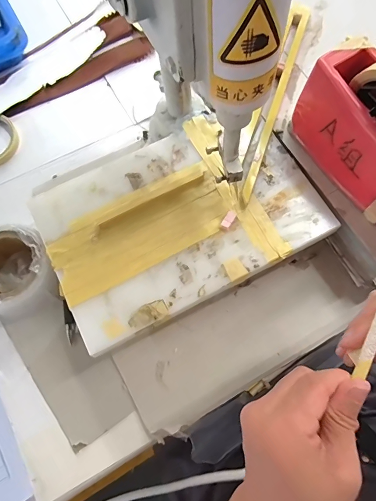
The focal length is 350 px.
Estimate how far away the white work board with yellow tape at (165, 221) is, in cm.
38.8
